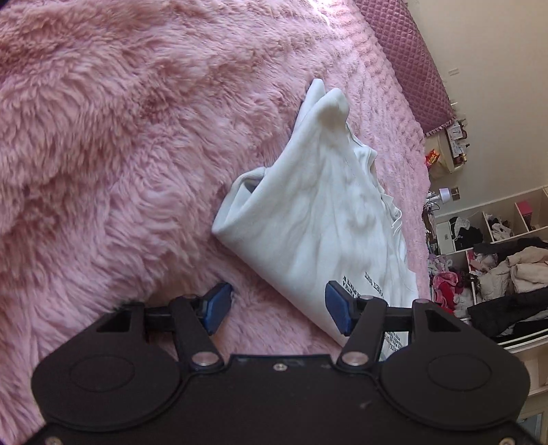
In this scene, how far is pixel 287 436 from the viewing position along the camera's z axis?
0.120ft

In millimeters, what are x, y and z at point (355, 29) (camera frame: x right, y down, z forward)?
(407, -1061, 1069)

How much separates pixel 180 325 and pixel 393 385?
0.067 m

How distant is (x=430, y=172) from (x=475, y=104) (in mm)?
815

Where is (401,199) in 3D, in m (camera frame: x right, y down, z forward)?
(0.342, -0.065, 0.673)

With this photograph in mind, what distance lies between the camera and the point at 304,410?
0.044 metres

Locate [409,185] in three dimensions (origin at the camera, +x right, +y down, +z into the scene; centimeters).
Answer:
(58.7, -17.0, 106.1)

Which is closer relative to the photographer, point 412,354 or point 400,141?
point 412,354

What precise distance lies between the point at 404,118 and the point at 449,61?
2.961 ft

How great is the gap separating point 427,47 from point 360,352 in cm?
231.2

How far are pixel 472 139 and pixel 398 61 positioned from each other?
108.5 centimetres

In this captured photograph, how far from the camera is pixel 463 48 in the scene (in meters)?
1.310

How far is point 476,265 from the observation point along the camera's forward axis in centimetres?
190.7

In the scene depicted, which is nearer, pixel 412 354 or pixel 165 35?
pixel 412 354

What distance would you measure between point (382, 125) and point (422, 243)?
50.7 cm

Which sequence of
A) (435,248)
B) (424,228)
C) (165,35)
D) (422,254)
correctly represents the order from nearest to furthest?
(165,35)
(422,254)
(424,228)
(435,248)

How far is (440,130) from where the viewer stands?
172.2cm

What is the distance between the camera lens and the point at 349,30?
1.061 m

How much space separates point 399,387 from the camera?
0.046 meters

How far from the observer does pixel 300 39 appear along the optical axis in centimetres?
33.0

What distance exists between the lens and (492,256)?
188.9 centimetres

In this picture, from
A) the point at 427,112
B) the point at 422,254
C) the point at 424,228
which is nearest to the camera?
the point at 422,254

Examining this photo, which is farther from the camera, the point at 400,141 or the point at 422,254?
the point at 400,141
